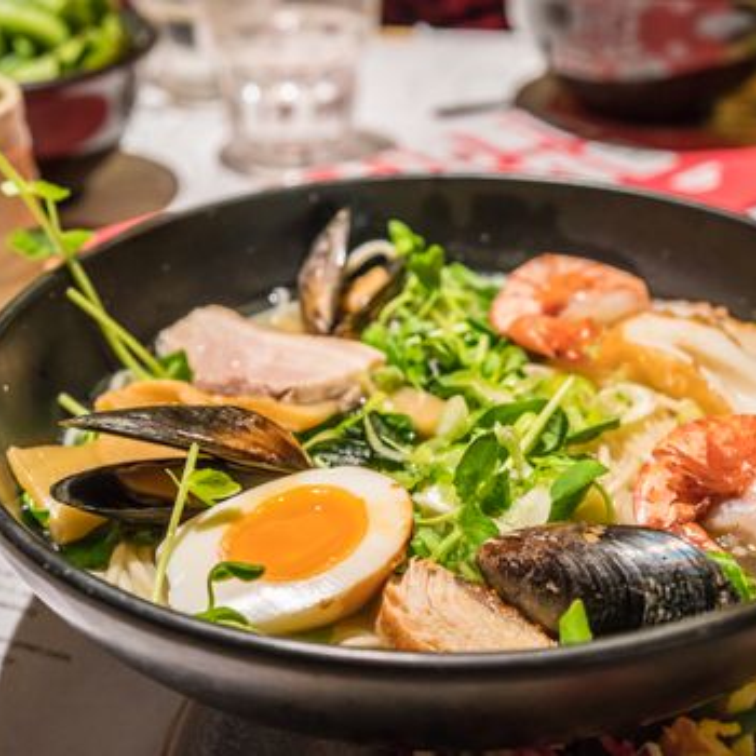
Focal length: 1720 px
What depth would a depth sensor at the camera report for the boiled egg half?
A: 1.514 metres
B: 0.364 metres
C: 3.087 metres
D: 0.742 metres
B
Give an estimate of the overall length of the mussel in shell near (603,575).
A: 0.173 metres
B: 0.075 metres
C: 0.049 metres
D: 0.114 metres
C
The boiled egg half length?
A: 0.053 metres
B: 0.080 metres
A
